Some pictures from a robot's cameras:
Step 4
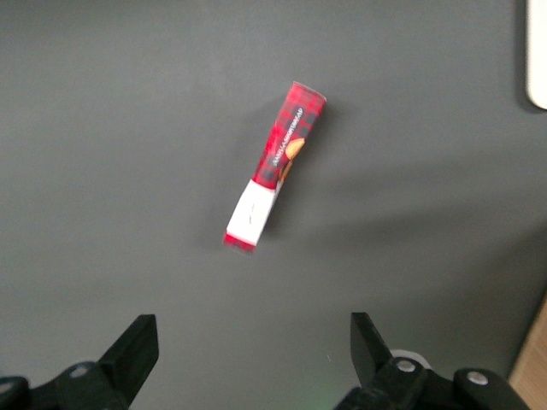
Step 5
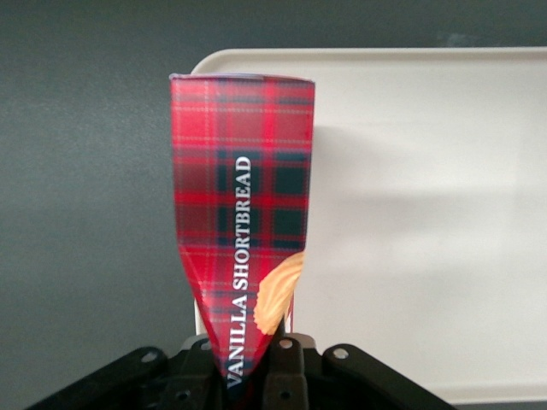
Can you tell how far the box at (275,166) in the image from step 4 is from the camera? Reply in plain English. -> The camera is separated from the box at (275,166) in the image from step 4 by 0.373 m.
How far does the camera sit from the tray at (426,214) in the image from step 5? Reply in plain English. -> The camera sees the tray at (426,214) in the image from step 5 at a depth of 0.251 m.
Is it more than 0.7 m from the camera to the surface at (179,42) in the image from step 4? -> No.
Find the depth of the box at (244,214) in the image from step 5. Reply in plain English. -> As far as I can tell, the box at (244,214) in the image from step 5 is 0.093 m from the camera.
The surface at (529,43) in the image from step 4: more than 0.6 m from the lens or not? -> No.
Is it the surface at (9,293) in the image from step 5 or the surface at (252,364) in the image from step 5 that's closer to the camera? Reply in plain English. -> Between the surface at (9,293) in the image from step 5 and the surface at (252,364) in the image from step 5, the lens is nearest to the surface at (252,364) in the image from step 5.
